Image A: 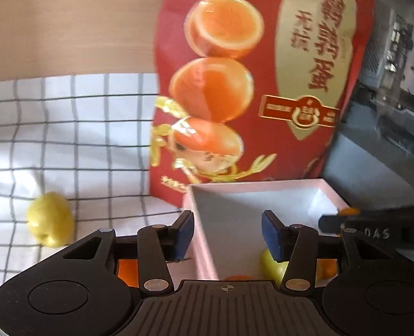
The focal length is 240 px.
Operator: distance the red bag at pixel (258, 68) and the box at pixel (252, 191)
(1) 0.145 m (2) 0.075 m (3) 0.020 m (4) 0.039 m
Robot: 1
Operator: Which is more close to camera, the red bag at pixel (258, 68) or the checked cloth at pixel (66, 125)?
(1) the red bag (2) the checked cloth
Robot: 1
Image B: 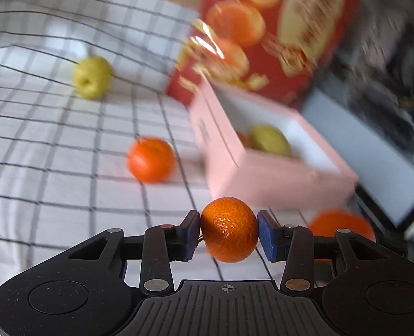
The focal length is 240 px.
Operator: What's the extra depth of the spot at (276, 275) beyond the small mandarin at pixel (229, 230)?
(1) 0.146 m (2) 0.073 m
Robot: 2
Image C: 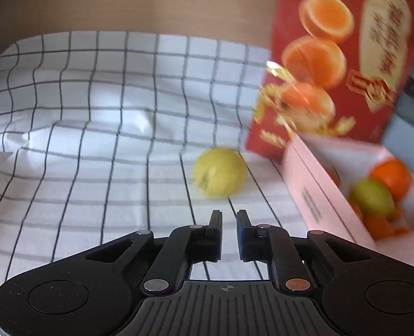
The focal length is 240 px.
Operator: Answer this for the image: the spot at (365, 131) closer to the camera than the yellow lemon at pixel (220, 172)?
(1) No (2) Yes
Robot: 1
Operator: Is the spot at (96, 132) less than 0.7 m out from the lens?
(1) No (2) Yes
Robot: 2
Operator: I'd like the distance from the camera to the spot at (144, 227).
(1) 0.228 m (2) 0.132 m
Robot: 1
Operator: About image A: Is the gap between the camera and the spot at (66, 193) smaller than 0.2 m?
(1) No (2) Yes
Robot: 1
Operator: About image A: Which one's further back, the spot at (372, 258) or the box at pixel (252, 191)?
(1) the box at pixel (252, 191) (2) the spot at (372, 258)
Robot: 1
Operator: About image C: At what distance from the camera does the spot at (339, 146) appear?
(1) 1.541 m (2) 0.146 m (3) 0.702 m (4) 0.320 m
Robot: 4
